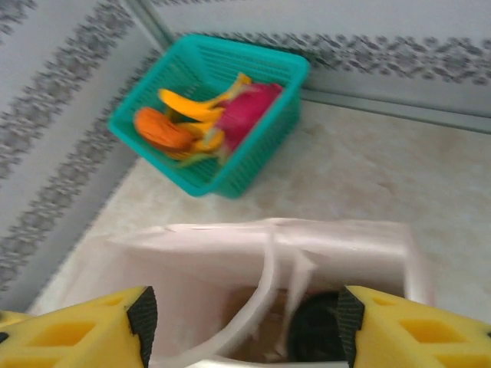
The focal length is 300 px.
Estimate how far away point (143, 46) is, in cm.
67.0
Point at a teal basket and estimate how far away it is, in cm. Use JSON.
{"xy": [200, 67], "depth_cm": 66.8}
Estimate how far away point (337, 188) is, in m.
0.44
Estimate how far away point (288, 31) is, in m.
0.48
